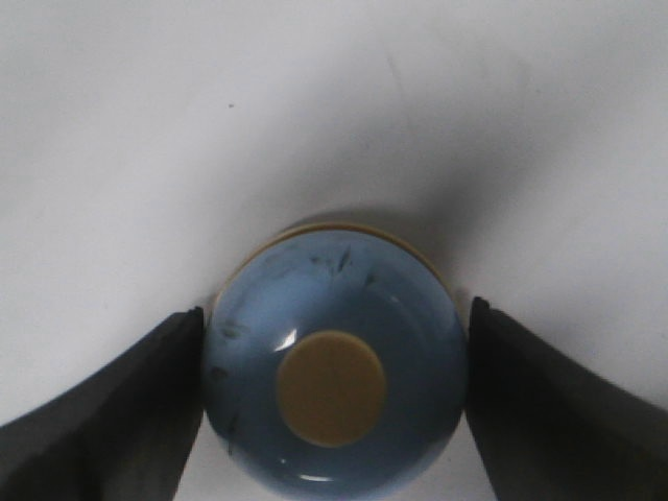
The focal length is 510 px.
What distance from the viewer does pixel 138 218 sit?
13.5 centimetres

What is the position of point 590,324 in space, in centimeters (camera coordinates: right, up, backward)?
(6.5, -2.5, -13.1)

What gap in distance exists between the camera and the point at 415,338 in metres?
0.096

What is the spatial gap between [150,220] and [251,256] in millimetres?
28

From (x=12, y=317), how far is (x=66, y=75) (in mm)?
65

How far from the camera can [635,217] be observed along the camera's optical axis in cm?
13.3

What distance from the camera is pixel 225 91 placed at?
0.449ft

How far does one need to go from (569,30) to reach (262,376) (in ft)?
0.386

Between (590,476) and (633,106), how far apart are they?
0.331 ft

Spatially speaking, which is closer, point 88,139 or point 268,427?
point 268,427

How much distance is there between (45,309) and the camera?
13.3 centimetres

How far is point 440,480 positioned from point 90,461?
0.291ft

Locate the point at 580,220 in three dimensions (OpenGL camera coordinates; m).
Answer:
(0.064, 0.002, -0.133)

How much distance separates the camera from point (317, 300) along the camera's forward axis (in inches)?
3.73

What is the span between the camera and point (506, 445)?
0.096 meters

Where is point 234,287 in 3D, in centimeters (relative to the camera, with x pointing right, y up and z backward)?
(-2.0, -1.2, -10.4)

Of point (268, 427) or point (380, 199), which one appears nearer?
point (268, 427)

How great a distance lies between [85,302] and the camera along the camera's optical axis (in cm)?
13.3

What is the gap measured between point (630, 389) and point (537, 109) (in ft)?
0.248

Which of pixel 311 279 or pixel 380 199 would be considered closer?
pixel 311 279

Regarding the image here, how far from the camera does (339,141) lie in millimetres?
135
